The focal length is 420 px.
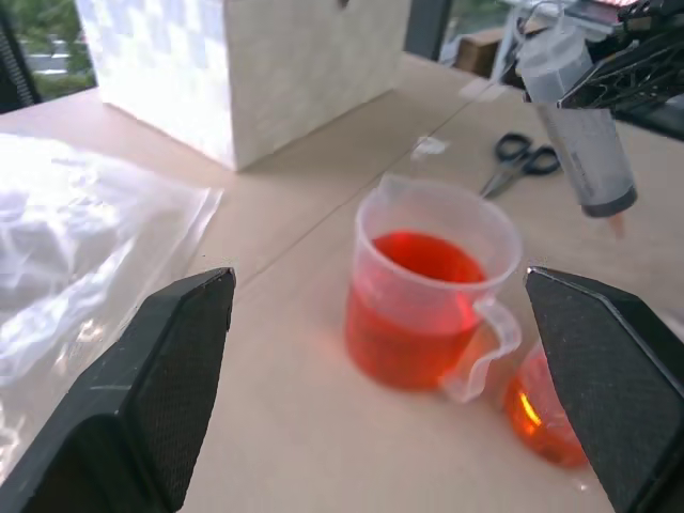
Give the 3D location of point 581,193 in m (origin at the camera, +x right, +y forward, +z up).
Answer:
(0.163, 0.288, 0.042)

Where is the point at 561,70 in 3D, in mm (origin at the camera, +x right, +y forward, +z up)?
(123, 236, 104)

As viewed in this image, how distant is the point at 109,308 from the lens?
264mm

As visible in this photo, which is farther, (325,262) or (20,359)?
(325,262)

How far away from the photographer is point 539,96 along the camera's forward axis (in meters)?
0.253

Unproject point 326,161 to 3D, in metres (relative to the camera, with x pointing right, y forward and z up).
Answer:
(-0.015, 0.424, 0.094)

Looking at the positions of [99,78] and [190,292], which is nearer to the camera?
[190,292]

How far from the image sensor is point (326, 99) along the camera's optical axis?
476 mm

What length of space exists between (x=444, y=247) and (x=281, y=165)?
0.208 meters

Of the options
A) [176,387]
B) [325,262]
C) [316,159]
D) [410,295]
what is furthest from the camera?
[316,159]

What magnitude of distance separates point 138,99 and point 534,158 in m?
0.433

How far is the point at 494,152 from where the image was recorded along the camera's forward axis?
0.471 meters

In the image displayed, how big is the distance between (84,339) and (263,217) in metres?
0.159

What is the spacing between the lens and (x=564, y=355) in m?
0.084

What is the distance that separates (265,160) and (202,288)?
1.150ft

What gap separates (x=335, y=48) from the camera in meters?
0.448

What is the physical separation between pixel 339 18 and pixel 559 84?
0.268 m

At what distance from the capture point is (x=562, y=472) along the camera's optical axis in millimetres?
229

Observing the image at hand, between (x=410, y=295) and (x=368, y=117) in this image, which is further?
(x=368, y=117)

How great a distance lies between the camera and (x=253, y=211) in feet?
1.177

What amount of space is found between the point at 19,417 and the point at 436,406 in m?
0.218

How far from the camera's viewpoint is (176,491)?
2.64 inches

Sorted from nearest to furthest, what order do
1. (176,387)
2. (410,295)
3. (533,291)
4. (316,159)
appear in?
(176,387)
(533,291)
(410,295)
(316,159)
